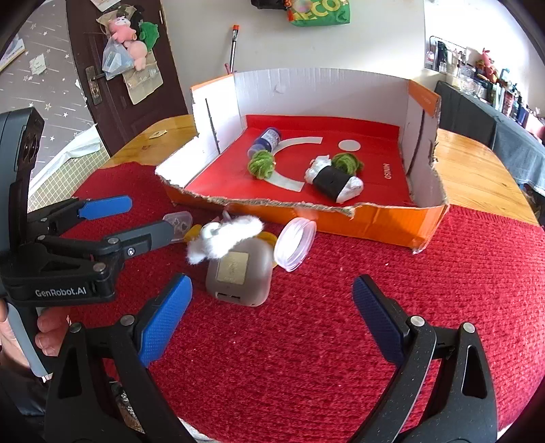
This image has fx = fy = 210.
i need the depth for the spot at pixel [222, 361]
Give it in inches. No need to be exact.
roughly 5 in
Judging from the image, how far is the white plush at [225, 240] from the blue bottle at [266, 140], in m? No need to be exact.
roughly 0.18 m
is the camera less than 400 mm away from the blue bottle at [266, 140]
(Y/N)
Y
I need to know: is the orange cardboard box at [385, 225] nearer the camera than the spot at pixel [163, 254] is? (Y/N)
Y
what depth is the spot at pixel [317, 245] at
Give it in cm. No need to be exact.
roughly 18 cm
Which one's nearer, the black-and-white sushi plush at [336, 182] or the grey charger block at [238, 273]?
the grey charger block
